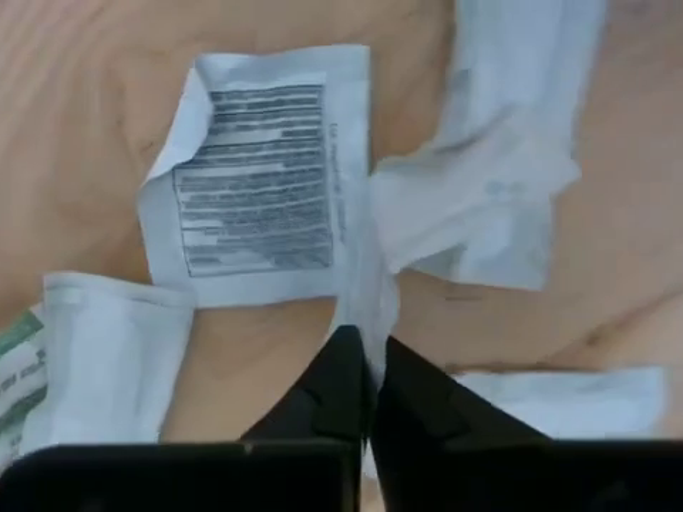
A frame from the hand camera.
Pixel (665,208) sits 111 millimeters from the camera.
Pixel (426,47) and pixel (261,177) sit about 43 millimeters from each other.
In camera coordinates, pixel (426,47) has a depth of 95 millimeters.
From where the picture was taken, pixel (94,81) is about 90 millimeters away.
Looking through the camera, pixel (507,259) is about 108 millimeters away.
